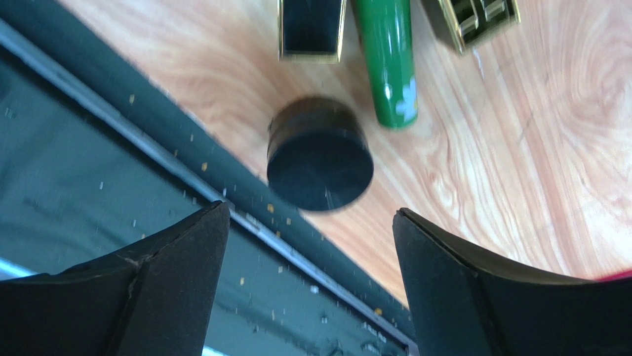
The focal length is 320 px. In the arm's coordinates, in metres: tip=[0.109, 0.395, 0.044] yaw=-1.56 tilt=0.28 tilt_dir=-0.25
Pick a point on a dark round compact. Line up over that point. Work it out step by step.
Dark round compact: at (319, 156)
Where the gripper would land: (310, 213)
Offset right in the picture ≈ 0.003 m
Offset up in the picture ≈ 0.033 m
Picture right, in the arm's axes = (cos(yaw), sin(yaw)) = (cos(-1.56), sin(-1.56)) = (0.011, -1.000)
Picture up, in the arm's axes = (-sin(yaw), cos(yaw)) = (1.000, 0.011)
Move = offset right * picture right + offset up * picture up = 0.003 * (0.011, -1.000) + 0.033 * (1.000, 0.011) = (0.033, -0.003) m
Goal = tip + move = (0.109, 0.395) + (0.033, -0.003) = (0.142, 0.392) m
Distance to move = sqrt(0.033^2 + (-0.003)^2) = 0.033 m
Lined up already (within 0.02 m)? 0.033 >= 0.02, so no
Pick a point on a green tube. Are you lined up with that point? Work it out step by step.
Green tube: at (382, 15)
Where the gripper would land: (310, 213)
Offset right in the picture ≈ 0.027 m
Offset up in the picture ≈ 0.083 m
Picture right, in the arm's axes = (cos(yaw), sin(yaw)) = (cos(-1.56), sin(-1.56)) = (0.011, -1.000)
Picture up, in the arm's axes = (-sin(yaw), cos(yaw)) = (1.000, 0.011)
Move = offset right * picture right + offset up * picture up = 0.027 * (0.011, -1.000) + 0.083 * (1.000, 0.011) = (0.083, -0.026) m
Goal = tip + move = (0.109, 0.395) + (0.083, -0.026) = (0.192, 0.369) m
Distance to move = sqrt(0.083^2 + (-0.026)^2) = 0.087 m
Lined up (within 0.02 m)? 0.087 >= 0.02, so no
